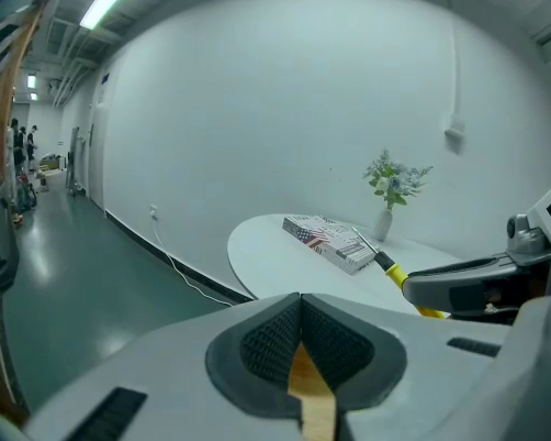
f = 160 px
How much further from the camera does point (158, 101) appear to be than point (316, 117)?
The distance from the camera to point (158, 101) exceeds that to point (316, 117) by 31.8cm.
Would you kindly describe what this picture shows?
A wide-angle view from a gripper shows another robotic gripper holding a yellow and black screwdriver near a white table with a box and a vase of flowers, beside a corridor with a green floor.
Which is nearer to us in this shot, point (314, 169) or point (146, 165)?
The nearer to the camera, of point (314, 169) and point (146, 165), is point (314, 169).
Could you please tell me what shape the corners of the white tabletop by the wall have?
The visible end of the white tabletop is rounded.
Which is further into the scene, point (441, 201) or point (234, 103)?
Of point (441, 201) and point (234, 103), the camera is farther from point (234, 103).
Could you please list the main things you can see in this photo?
I can see a robot gripper, a screwdriver, a box, a vase of flowers, white tables, a white wall and a long corridor with people in the distance.
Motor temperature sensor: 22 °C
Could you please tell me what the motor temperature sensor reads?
The motor temperature sensor reads 22 °C.
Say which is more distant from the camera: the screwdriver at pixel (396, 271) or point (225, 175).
Between the screwdriver at pixel (396, 271) and point (225, 175), the more distant from the lens is point (225, 175).
